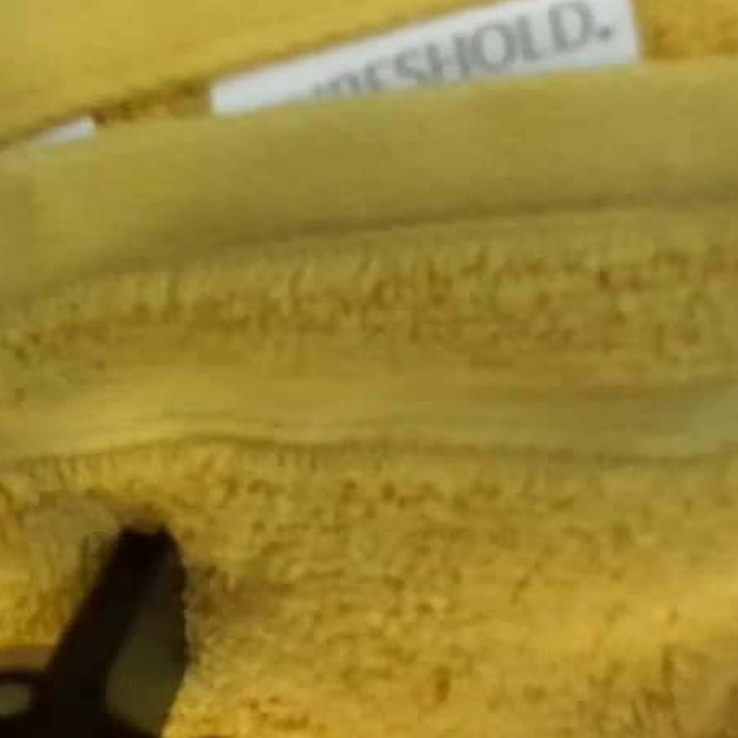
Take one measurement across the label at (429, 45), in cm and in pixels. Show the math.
True size ≈ 4.3 cm
Opposite edges: (248, 71), (634, 16)
Apparent size = √((634 − 248)² + (71 − 16)²) = 390 px
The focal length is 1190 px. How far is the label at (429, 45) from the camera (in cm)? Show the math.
Distance from the camera = focal length × true size / apparent size = 1190 × 4.3 / 390 = 13.1 cm
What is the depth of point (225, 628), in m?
0.15
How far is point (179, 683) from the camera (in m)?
0.15
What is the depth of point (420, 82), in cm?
13.3
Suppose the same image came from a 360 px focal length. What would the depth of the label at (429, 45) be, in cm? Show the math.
Distance from the camera = focal length × true size / apparent size = 360 × 4.3 / 390 = 4.0 cm
